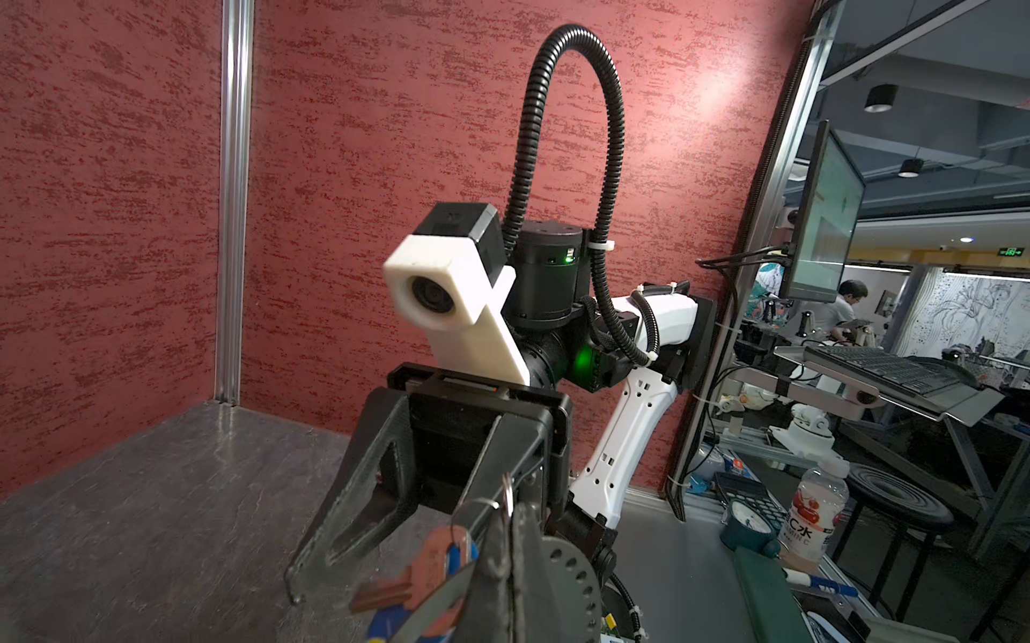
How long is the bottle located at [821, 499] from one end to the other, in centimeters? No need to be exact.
21 centimeters
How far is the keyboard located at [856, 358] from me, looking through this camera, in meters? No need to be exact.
0.52 meters
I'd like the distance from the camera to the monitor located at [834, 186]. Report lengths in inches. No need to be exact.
22 inches
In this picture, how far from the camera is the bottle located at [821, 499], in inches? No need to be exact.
25 inches
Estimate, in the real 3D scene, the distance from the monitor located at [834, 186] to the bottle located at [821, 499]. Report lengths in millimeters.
493 millimeters
